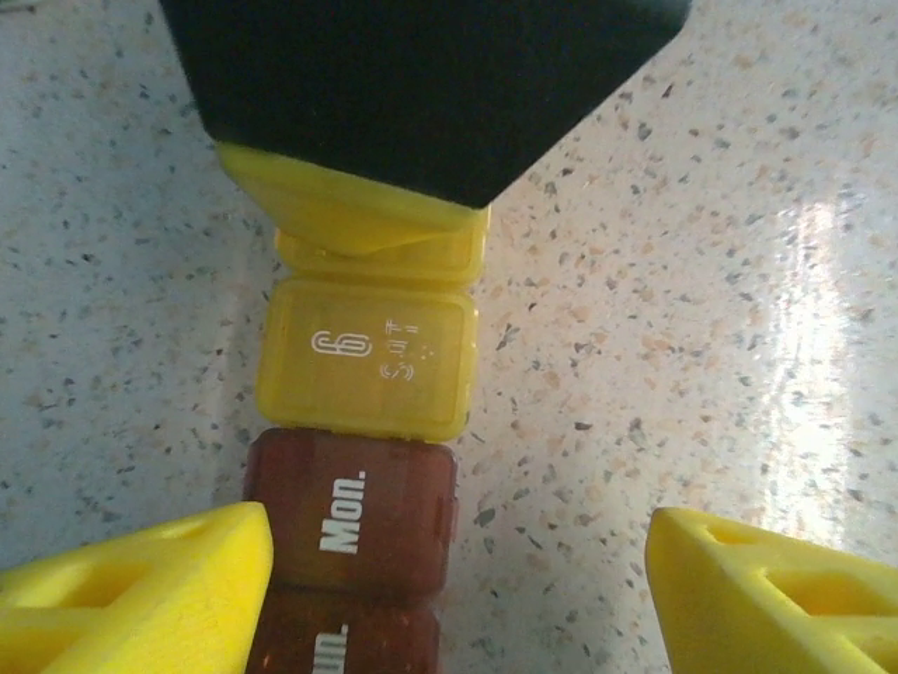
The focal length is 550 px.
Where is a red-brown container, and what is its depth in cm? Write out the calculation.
Pixel: (359, 509)
Edges: (339, 590), (357, 436)
Size in pixels = √((357 − 339)² + (590 − 436)²) = 155 px
Physical size ≈ 2.7 cm
Distance = focal length × physical size ÷ size in pixels = 550 × 2.7 ÷ 155 = 9.6 cm
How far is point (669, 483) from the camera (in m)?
0.120
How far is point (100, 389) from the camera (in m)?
0.129
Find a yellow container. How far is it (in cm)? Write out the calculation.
Pixel: (375, 361)
Edges: (263, 350), (474, 369)
Size in pixels = √((474 − 263)² + (369 − 350)²) = 212 px
Physical size ≈ 4.0 cm
Distance = focal length × physical size ÷ size in pixels = 550 × 4.0 ÷ 212 = 10.4 cm
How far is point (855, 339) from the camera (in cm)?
12.1
